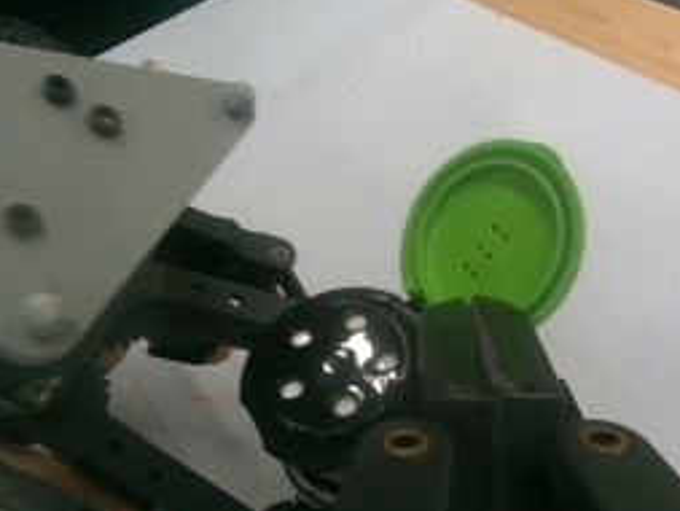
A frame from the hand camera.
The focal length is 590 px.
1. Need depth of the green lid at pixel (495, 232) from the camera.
That's 12.0 cm.
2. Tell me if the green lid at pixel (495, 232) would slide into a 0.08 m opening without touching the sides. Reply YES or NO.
YES
